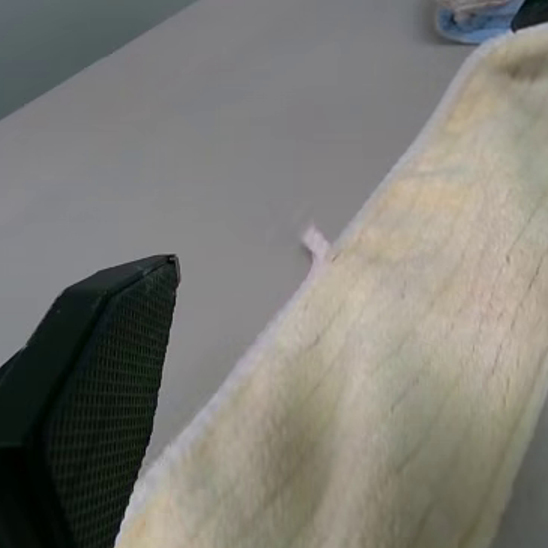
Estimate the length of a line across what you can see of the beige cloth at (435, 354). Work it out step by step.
Physical size: about 10.0 cm
Endpoints: (323, 266), (532, 430)
Size in pixels = sqrt((532 - 323)^2 + (430 - 266)^2) = 266 px
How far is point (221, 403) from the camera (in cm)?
19.9
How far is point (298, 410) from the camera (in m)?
0.194
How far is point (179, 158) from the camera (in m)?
0.397
